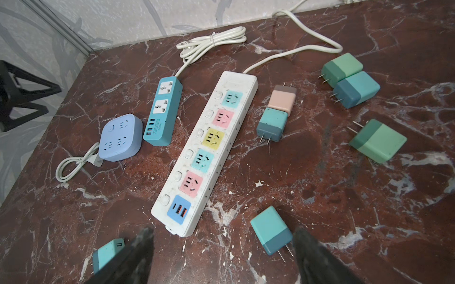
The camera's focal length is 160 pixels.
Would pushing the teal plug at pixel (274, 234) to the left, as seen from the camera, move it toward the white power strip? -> Yes
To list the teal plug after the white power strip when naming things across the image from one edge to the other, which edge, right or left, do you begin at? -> Left
